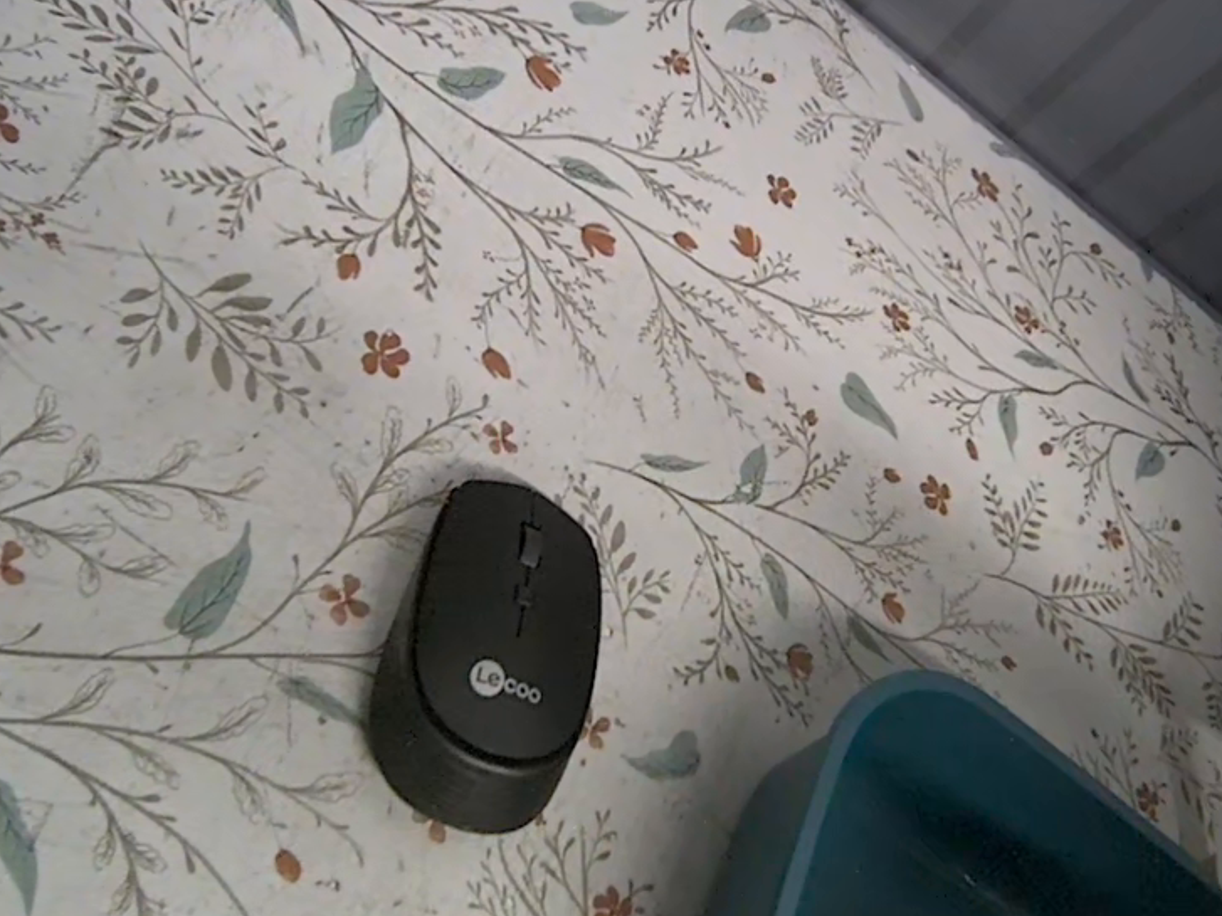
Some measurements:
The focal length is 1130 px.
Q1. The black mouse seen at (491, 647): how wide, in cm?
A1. about 5.8 centimeters

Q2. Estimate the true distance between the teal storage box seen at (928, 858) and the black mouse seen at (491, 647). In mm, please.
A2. about 179 millimeters

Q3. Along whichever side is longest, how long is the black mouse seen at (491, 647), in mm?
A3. about 94 millimeters

